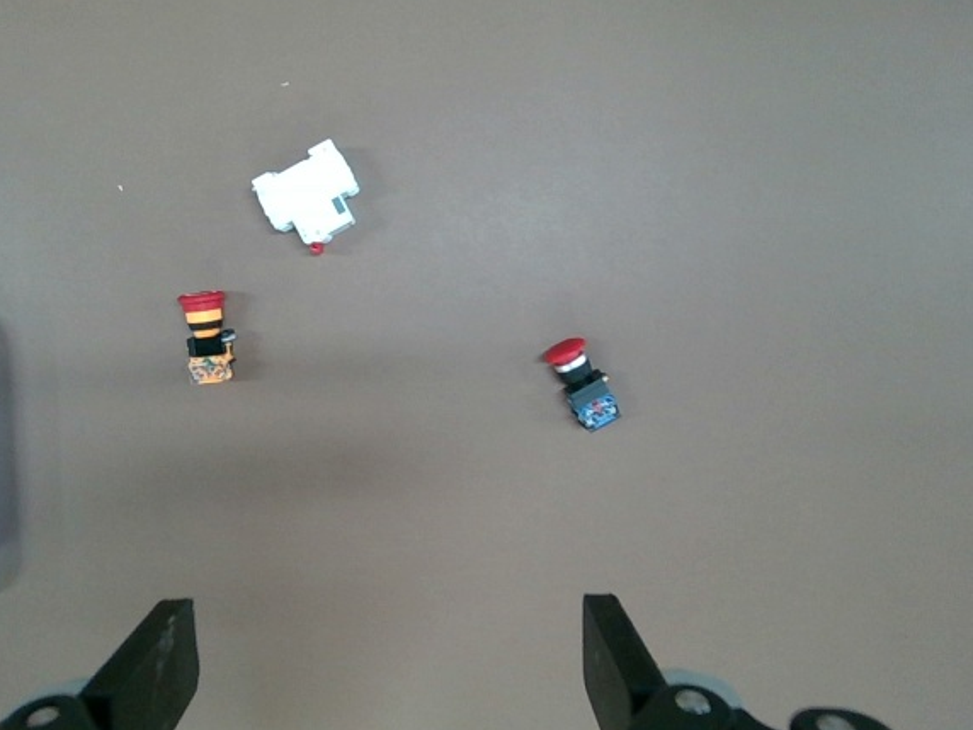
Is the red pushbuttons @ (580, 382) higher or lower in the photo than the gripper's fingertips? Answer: higher
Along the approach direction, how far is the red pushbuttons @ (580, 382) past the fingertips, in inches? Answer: 16
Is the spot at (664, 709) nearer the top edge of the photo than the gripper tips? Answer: no
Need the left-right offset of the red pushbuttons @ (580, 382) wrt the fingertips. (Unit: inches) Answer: 6 to the right
